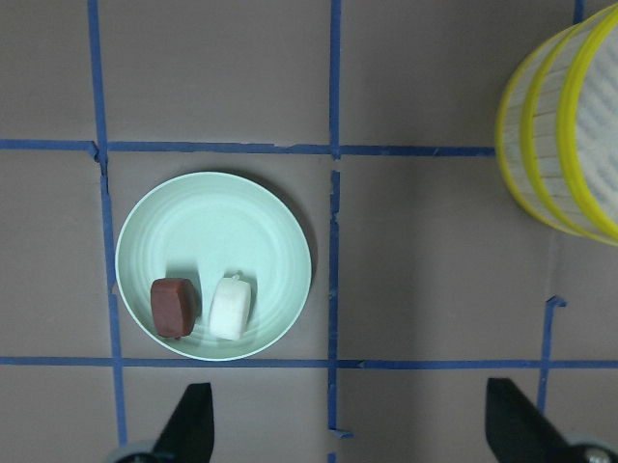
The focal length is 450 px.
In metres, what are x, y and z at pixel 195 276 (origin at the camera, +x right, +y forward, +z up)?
(-0.125, 0.483, -0.047)

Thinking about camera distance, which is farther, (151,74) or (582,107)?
(151,74)

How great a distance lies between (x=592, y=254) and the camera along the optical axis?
0.488 metres

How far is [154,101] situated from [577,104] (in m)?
0.384

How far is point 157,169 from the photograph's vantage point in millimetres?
468

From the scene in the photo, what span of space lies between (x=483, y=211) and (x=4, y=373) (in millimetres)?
561

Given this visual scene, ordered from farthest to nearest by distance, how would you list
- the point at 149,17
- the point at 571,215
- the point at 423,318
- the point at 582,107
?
the point at 423,318 > the point at 149,17 > the point at 571,215 > the point at 582,107

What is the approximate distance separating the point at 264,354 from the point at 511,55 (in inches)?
16.15

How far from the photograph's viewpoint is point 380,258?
1.596 ft

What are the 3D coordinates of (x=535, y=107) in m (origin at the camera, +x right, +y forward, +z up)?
(0.193, 0.385, 0.108)

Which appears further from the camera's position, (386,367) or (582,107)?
(386,367)

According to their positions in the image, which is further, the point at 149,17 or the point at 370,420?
the point at 370,420

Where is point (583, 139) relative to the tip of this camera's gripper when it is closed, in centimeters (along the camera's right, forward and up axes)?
(20.5, 19.8, 13.3)

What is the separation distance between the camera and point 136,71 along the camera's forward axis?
45.2 cm

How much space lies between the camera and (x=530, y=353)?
19.91 inches

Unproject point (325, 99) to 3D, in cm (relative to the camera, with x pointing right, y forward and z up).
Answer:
(1.5, 45.8, 13.7)

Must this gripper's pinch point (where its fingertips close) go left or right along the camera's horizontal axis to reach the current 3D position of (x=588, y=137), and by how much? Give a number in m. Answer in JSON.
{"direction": "right", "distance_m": 0.211}

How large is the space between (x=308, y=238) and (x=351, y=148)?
106mm

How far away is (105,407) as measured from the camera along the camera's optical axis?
0.511 metres

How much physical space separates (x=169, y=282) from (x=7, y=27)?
301 millimetres

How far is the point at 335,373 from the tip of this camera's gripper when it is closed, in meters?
0.363

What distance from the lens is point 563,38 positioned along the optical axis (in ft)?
1.289

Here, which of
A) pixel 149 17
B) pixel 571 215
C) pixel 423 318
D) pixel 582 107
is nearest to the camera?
pixel 582 107

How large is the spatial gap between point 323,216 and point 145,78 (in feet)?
0.754

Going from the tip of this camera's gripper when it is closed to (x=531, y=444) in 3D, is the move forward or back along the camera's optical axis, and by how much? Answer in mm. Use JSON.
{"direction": "back", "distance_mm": 43}

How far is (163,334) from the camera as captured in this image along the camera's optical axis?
17.95 inches

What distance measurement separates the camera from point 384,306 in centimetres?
49.5
